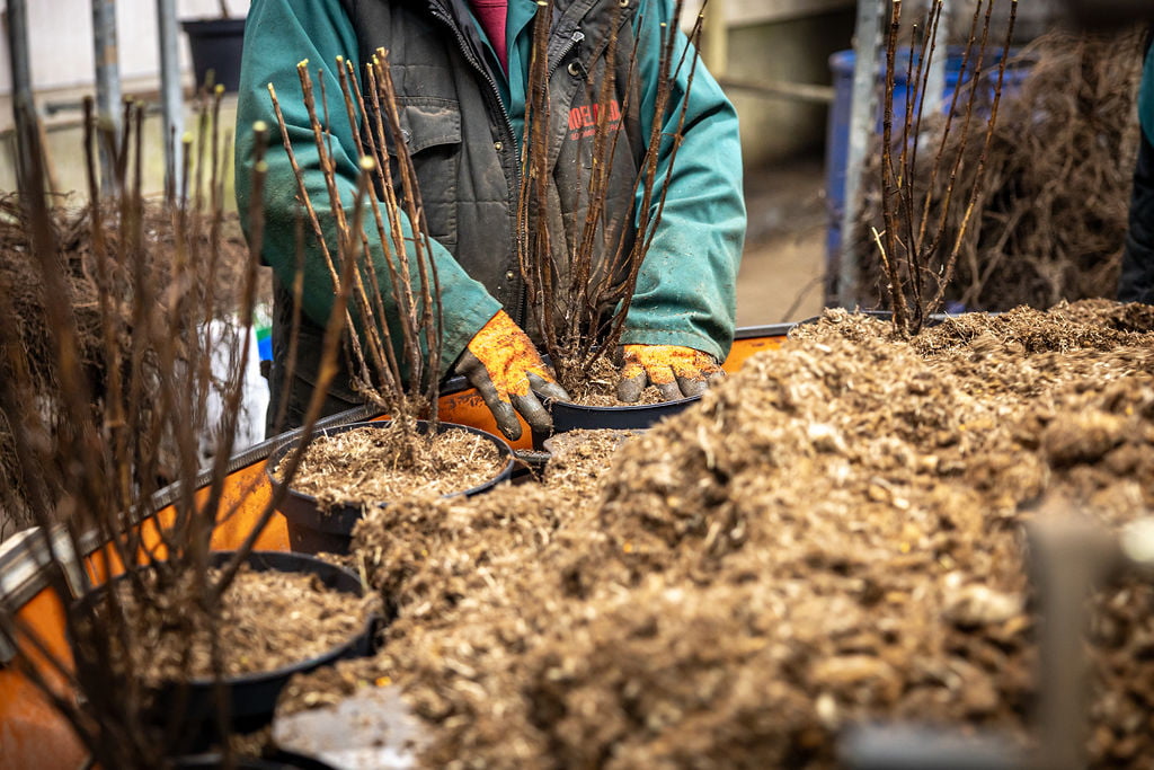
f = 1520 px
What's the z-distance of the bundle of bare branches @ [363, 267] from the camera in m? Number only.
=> 2.22
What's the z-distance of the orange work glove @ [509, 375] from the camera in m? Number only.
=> 2.22
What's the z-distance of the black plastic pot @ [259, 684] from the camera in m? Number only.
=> 1.59
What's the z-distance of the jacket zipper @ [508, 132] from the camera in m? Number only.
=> 2.43
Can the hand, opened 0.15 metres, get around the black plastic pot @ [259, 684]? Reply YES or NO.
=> NO
